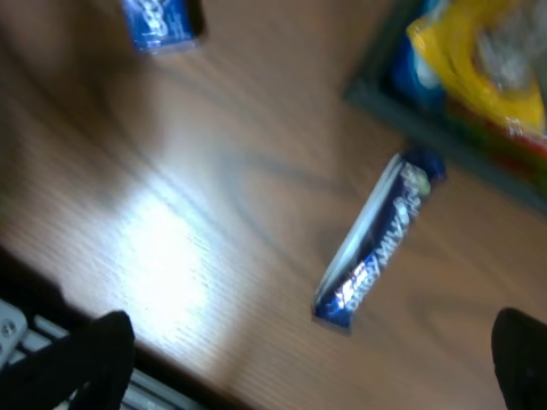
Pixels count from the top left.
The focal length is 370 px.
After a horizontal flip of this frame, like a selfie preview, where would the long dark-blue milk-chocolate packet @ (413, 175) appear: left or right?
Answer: left
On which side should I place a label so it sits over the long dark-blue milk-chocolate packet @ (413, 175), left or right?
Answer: right
